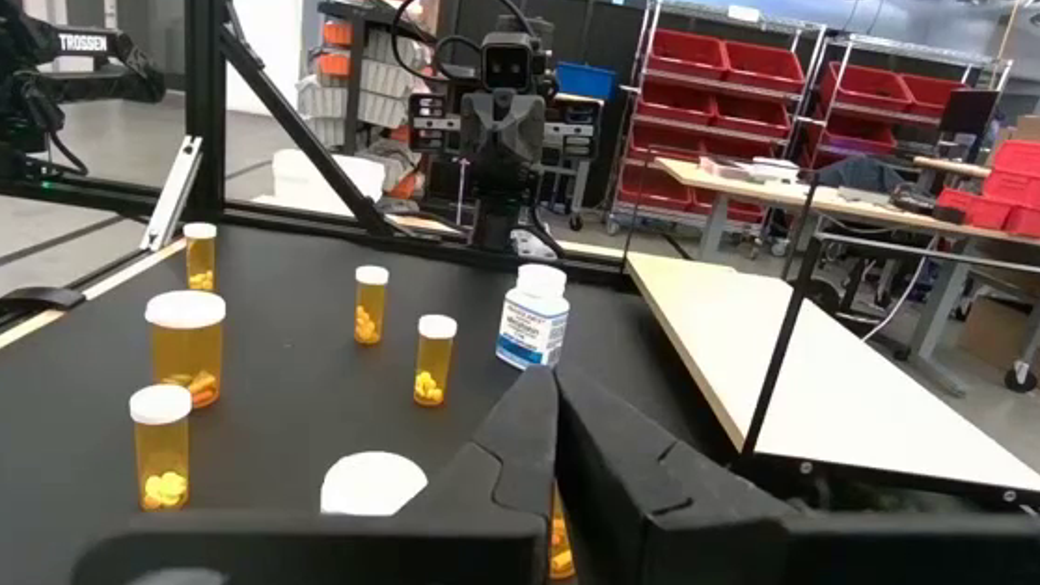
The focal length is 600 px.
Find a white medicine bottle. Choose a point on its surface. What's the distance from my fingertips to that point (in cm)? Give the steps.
Where the fingertips would meet: pixel (549, 385), depth ≈ 10.9 cm
White medicine bottle: pixel (535, 310), depth ≈ 48.7 cm
Forward = object depth - fingertip depth = 48.7 - 10.9 = 37.8 cm
Right of the fingertips ≈ 2.6 cm
Down from the fingertips ≈ 0.3 cm
Total distance = sqrt(forward^2 + right^2 + down^2) = sqrt(37.8^2 + 2.6^2 + 0.3^2) = 37.9 cm
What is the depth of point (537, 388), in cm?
9.2
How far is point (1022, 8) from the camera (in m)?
4.29
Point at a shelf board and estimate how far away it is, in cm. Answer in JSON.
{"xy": [718, 86], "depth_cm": 409.4}
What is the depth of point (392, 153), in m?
2.89
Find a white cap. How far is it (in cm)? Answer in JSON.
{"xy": [159, 403], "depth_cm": 29.3}
